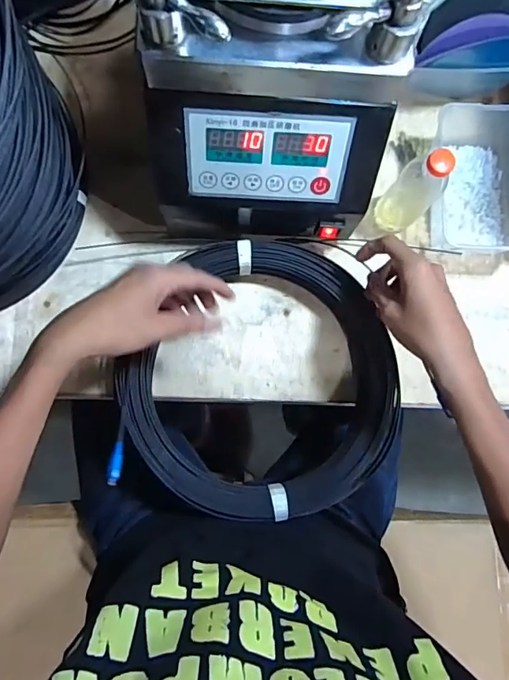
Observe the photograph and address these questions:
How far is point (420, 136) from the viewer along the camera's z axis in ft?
2.000

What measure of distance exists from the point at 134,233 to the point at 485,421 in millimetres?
444

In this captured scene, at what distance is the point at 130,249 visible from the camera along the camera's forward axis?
57.2 cm

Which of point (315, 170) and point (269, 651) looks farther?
point (315, 170)

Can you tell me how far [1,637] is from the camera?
579 mm

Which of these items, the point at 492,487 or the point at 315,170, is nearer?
the point at 492,487

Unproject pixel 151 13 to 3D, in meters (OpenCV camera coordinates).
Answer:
(-0.073, -0.233, 0.333)

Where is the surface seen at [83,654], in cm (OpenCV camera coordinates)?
(-10.2, 18.7, 27.8)

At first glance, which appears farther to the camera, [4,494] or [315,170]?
[315,170]

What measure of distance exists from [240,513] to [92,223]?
388 millimetres

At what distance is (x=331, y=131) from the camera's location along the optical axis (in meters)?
0.421

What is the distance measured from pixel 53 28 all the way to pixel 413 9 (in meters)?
0.504

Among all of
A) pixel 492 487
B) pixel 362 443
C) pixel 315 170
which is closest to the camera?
pixel 492 487

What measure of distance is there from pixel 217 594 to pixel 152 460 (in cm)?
18.7

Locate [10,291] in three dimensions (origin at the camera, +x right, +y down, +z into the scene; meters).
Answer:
(-0.280, -0.056, 0.535)

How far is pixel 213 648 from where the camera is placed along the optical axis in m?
0.280

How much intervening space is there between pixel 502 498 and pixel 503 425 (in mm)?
63

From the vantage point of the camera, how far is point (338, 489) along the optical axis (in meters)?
0.519

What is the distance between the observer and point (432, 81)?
2.006ft

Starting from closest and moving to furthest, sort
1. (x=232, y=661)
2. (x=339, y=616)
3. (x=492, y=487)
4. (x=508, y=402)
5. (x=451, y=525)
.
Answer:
(x=232, y=661), (x=339, y=616), (x=492, y=487), (x=508, y=402), (x=451, y=525)

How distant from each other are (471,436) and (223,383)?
280 millimetres

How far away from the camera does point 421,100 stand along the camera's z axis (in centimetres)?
63.0

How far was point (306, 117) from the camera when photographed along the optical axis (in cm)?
41.6
